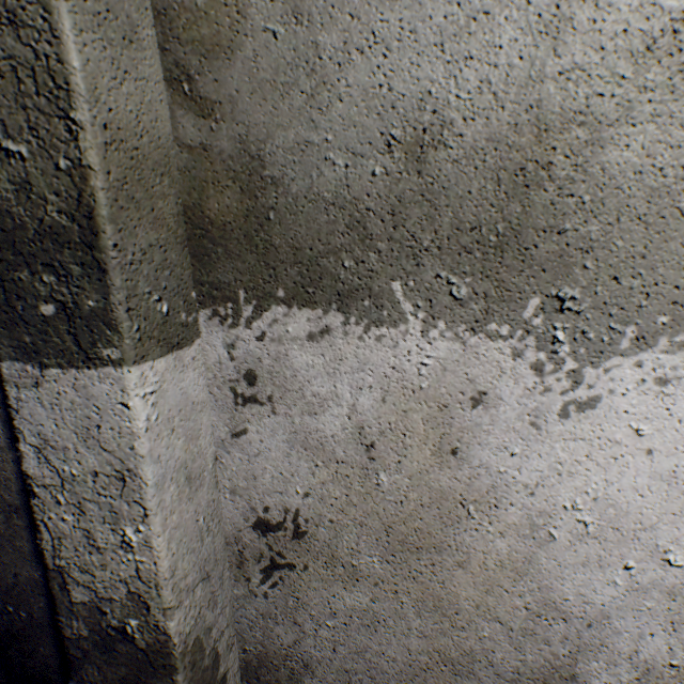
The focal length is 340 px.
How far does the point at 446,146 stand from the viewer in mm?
633

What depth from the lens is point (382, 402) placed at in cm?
75

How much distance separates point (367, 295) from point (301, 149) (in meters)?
0.31

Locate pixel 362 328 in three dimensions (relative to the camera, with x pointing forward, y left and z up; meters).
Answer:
(0.73, -0.04, 0.03)

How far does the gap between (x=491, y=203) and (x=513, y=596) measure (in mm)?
870

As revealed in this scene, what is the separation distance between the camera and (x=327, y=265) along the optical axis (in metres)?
0.71

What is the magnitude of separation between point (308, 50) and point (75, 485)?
3.00ft

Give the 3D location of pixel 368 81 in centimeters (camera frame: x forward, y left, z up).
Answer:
(63, -5, 48)

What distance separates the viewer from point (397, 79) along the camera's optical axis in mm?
620

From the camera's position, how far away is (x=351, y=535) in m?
0.82

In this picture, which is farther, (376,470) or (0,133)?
(376,470)

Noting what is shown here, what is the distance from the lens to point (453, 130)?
63 cm

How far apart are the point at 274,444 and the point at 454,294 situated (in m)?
0.53

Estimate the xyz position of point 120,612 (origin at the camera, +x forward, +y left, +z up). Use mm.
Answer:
(682, 442, -540)

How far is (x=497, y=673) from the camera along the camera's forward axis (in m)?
0.83

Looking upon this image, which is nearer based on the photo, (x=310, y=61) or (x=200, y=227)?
(x=310, y=61)

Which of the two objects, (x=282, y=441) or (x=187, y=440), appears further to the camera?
(x=282, y=441)

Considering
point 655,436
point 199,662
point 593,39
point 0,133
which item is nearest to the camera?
point 0,133

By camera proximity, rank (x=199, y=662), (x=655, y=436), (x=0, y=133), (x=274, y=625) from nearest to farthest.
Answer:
(x=0, y=133) < (x=655, y=436) < (x=199, y=662) < (x=274, y=625)

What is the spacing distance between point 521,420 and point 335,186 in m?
0.61

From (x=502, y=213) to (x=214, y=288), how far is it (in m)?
0.61

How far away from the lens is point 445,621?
827 millimetres

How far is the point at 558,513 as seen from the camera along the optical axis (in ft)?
2.43
